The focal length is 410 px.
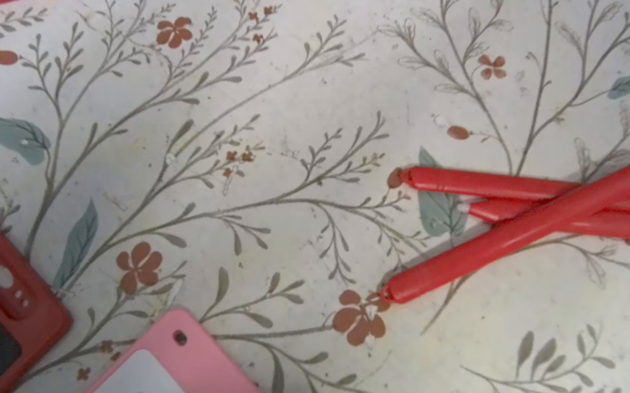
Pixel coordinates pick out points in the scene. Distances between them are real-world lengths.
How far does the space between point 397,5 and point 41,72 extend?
0.465 feet

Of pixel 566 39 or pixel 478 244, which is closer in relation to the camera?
pixel 478 244

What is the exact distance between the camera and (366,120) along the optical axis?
0.161m

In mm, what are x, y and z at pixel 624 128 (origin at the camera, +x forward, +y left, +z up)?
(167, -120, 24)

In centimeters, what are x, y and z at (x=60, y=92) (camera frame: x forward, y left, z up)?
(15.8, 9.4, 3.5)

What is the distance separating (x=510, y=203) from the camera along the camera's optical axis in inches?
5.82

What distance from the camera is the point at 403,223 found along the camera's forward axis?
0.481 feet

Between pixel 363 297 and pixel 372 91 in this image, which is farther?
pixel 372 91

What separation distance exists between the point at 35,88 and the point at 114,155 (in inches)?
1.59

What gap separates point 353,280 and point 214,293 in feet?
0.152

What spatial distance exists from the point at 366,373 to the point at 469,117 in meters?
0.099

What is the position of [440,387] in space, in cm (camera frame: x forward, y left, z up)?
(12.6, -4.0, -5.7)

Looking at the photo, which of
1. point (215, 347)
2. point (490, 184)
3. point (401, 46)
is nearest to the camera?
point (215, 347)

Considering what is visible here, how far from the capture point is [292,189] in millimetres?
149

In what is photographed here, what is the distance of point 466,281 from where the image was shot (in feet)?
0.458

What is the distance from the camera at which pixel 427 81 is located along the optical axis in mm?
170

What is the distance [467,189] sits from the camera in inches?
5.87

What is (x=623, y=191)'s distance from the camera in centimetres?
14.7

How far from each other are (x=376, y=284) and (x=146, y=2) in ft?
0.454

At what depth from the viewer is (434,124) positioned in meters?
0.163

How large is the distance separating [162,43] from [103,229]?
0.073 meters

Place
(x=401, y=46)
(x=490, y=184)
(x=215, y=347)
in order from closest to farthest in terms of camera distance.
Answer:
(x=215, y=347)
(x=490, y=184)
(x=401, y=46)

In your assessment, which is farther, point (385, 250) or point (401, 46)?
point (401, 46)
